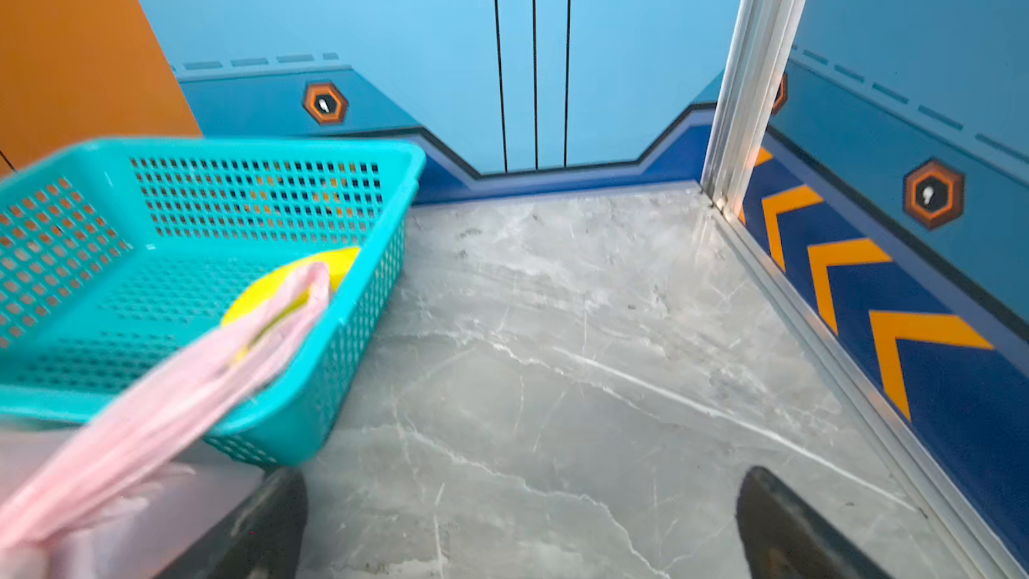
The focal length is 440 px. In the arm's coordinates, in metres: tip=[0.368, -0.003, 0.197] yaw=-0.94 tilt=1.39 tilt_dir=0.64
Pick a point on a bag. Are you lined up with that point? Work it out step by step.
Bag: at (34, 542)
Where the gripper would land if lowered vertically: below the image
Error right in the image ≈ -0.160 m
Error up in the image ≈ 0.015 m
Image right, in the arm's axes = (cos(yaw), sin(yaw)) = (cos(-0.94), sin(-0.94)) = (0.590, -0.808)
Image up, in the arm's axes = (-sin(yaw), cos(yaw)) = (0.808, 0.590)
Move = error right * image right + error up * image up = -0.160 * (0.590, -0.808) + 0.015 * (0.808, 0.590) = (-0.082, 0.138) m
New position = tip + move = (0.368, -0.003) + (-0.082, 0.138) = (0.286, 0.135) m
Distance to move = sqrt((-0.082)^2 + 0.138^2) = 0.161 m
Lined up (within 0.02 m)? 0.161 >= 0.02, so no
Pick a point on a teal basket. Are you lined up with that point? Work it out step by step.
Teal basket: at (250, 148)
Where the gripper would land if lowered vertically: below the image
Error right in the image ≈ -0.247 m
Error up in the image ≈ 0.326 m
Image right, in the arm's axes = (cos(yaw), sin(yaw)) = (cos(-0.94), sin(-0.94)) = (0.590, -0.808)
Image up, in the arm's axes = (-sin(yaw), cos(yaw)) = (0.808, 0.590)
Move = error right * image right + error up * image up = -0.247 * (0.590, -0.808) + 0.326 * (0.808, 0.590) = (0.118, 0.392) m
New position = tip + move = (0.368, -0.003) + (0.118, 0.392) = (0.486, 0.389) m
Distance to move = sqrt(0.118^2 + 0.392^2) = 0.409 m
Lined up (within 0.02 m)? 0.409 >= 0.02, so no
